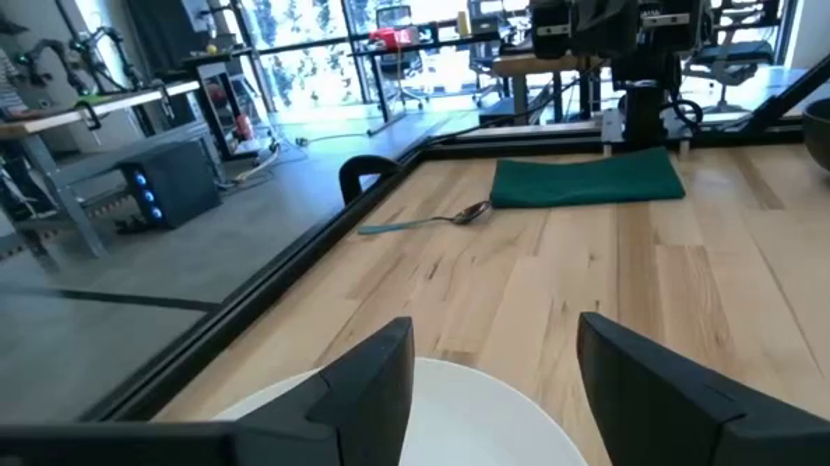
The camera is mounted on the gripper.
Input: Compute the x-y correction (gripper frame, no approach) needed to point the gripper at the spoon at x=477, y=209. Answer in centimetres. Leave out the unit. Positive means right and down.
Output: 1.9, 8.0
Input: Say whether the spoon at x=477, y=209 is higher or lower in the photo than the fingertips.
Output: higher
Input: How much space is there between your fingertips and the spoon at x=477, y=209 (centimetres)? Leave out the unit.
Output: 44.9
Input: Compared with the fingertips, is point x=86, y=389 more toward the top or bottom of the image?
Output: bottom
